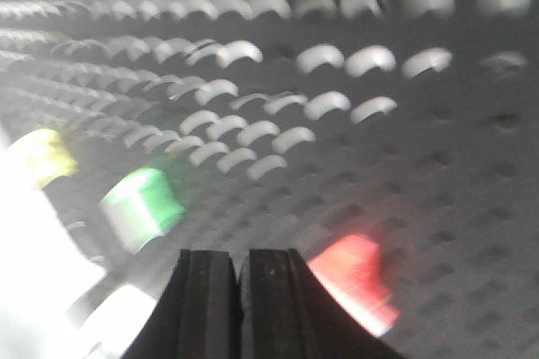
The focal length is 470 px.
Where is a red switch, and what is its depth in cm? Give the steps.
Pixel: (353, 275)
Edges: (333, 244), (396, 318)
Size in pixels = √((396 - 333)² + (318 - 244)²) = 97 px
Actual size ≈ 4.2 cm
Depth = focal length · actual size / size in pixels = 470 · 4.2 / 97 = 20.4 cm
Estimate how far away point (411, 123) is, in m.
0.14
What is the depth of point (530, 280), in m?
0.15
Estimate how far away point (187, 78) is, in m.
0.20
